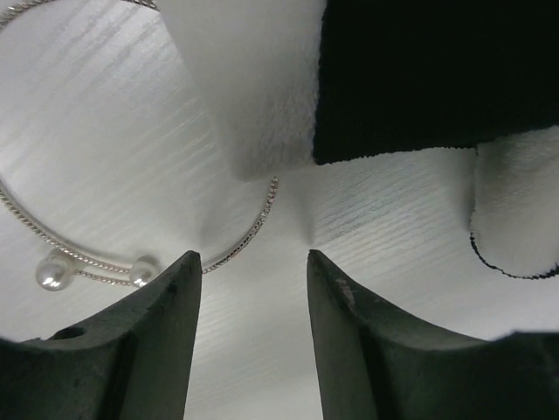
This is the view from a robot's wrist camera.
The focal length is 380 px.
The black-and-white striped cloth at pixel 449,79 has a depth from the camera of six centimetres.
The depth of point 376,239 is fifteen centimetres.
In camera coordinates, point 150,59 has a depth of eleven centimetres.
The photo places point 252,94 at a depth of eight centimetres.
